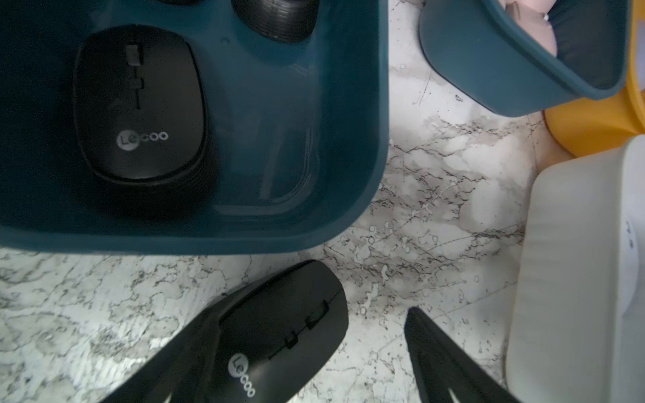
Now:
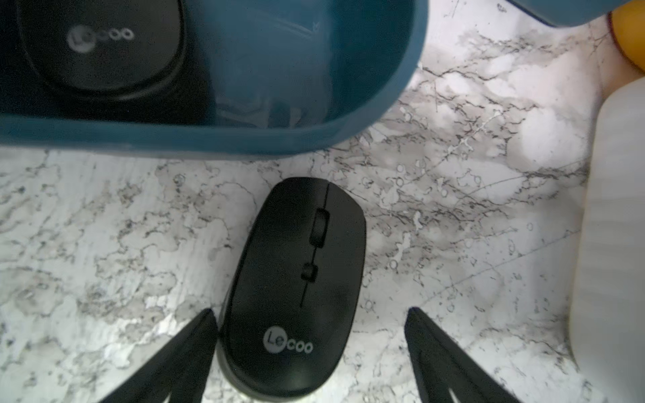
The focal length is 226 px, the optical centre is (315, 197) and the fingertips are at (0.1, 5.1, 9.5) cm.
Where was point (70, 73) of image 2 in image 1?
[116, 165]
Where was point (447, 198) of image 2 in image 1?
[410, 254]
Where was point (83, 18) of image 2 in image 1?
[130, 124]
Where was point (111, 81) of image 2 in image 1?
[147, 171]
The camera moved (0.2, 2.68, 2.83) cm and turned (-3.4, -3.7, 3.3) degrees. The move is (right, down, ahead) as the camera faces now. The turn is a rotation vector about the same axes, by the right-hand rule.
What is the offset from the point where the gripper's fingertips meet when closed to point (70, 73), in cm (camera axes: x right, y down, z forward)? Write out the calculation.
In image 1: (116, 165)
Lens distortion: small
Without the rotation = (116, 165) rotated by (3.4, 3.7, -3.3) degrees = (137, 164)
Parallax in y = 164 - 73 = 91 px
Pixels from centre = 164 - 197 = -33 px
Depth = (focal length * move down - pixels from centre * move ahead) / parallax = (226 * 2.68 - (-33) * 2.83) / 91 = (605.68 - (-93.39)) / 91 = 699.07 / 91 = 7.7 cm
Right of the camera ~ -8.4 cm
Down from the camera ~ -3.9 cm
Offset = (right, down, depth) - fingertips = (-8.4, -3.9, 7.7) - (0.1, 5.1, 9.5) = (-8.5, -9.0, -1.8) cm
Would the fingertips close on that exact spot? no
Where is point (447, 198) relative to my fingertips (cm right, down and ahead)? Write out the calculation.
In image 1: (410, 254)
Lens distortion: small, but non-square pixels can throw off triangulation
Estimated depth ~ 15.0 cm
Right of the camera = (x - centre x) * depth / focal length = (447 - 315) * 15.0 / 226 = 8.8 cm
Down from the camera = (y - centre y) * depth / focal length = (198 - 197) * 15.0 / 226 = 0.1 cm
Offset = (right, down, depth) - fingertips = (8.8, 0.1, 15.0) - (0.1, 5.1, 9.5) = (8.7, -5.0, 5.5) cm
Would the fingertips close on that exact spot? no
